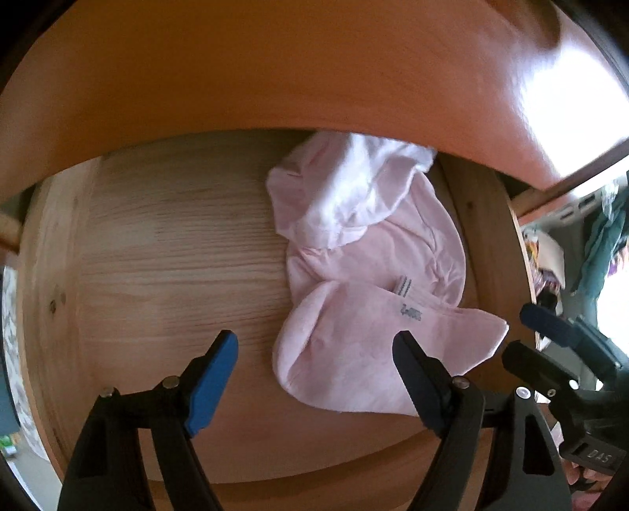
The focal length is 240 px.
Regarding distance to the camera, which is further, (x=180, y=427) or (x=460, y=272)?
(x=460, y=272)

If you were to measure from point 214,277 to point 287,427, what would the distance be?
11.0 centimetres

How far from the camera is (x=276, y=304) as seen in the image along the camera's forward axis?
0.153m

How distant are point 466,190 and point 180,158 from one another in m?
0.261

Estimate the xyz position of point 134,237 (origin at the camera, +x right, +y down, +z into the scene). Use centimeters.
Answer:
(-12.8, -2.3, 13.6)

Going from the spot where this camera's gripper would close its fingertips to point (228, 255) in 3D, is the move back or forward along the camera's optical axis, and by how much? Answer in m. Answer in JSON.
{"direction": "forward", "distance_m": 0.022}

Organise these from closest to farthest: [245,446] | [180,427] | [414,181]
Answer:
[180,427]
[245,446]
[414,181]

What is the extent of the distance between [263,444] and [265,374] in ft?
0.170

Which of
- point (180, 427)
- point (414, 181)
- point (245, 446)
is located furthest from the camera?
point (414, 181)

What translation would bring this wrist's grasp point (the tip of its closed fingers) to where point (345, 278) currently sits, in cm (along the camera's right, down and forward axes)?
(2.1, -3.0, 2.3)

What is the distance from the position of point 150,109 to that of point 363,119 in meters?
0.064

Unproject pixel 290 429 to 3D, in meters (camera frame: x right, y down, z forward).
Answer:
(-0.015, 0.105, 0.134)

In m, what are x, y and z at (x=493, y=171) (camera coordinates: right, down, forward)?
(0.162, -0.088, 0.159)

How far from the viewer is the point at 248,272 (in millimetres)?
153

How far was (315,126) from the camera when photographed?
0.066m

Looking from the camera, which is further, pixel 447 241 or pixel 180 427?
pixel 447 241

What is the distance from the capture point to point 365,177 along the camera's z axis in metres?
0.125

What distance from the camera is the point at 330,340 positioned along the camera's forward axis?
131 millimetres

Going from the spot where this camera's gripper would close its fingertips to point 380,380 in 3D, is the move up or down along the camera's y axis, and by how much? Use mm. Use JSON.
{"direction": "down", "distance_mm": 31}

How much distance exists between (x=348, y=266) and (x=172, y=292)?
116mm

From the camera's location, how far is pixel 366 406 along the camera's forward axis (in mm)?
127

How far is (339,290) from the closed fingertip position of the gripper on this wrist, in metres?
0.030

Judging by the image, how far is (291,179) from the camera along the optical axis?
14.6 cm

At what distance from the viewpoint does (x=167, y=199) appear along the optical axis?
5.82 inches

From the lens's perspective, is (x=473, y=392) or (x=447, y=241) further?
(x=447, y=241)

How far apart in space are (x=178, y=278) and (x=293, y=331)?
0.272 feet

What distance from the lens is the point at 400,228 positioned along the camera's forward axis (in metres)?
0.164
